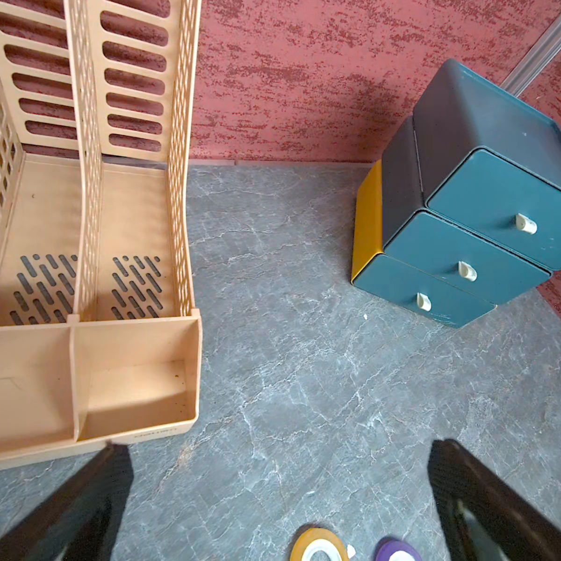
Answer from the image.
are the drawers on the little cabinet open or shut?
All three drawers are shut.

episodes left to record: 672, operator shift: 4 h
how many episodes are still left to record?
There are 672 episodes left to record.

The tan slotted file organizer at <39, 379> left of the gripper? Answer in JSON.
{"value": true}

How far forward along the tool axis does the tan slotted file organizer at <39, 379> sit relative to the gripper's fingertips? [cm] Answer in JSON.
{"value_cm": 11.7}

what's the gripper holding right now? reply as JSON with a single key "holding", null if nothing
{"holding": null}

Let me know the depth of the dark teal drawer at <506, 214>. [cm] Answer in JSON.
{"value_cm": 32.0}

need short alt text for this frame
Desk organizer and mini drawer unit on grey marbled surface

